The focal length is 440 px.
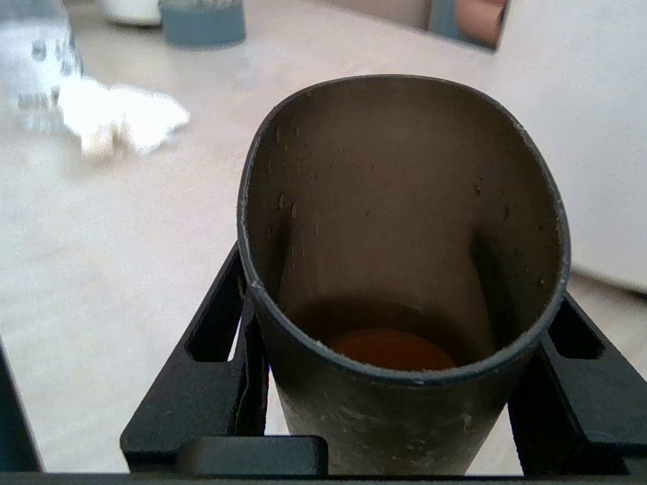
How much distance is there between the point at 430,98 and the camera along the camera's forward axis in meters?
0.13

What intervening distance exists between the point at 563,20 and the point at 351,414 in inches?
9.28

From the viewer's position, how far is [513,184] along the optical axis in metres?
0.12

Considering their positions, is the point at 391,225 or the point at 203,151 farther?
the point at 203,151

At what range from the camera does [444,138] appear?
132 millimetres

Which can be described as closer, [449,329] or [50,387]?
[449,329]

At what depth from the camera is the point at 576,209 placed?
25.1cm

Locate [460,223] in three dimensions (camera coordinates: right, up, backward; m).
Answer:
(0.044, 0.006, -0.140)

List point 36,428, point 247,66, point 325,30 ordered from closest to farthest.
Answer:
point 36,428 → point 247,66 → point 325,30

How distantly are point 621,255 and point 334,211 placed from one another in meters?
0.20

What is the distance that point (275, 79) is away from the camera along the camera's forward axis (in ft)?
1.86

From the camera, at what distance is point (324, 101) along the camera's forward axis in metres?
0.13

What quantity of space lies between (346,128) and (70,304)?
0.21 m

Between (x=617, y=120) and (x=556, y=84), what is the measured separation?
0.125ft

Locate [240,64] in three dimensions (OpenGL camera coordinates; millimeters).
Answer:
(-114, 247, -614)

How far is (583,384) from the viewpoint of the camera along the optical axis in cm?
8.2

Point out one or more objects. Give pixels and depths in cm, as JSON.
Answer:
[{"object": "cup", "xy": [401, 282], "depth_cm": 16.3}]

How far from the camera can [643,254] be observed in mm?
239
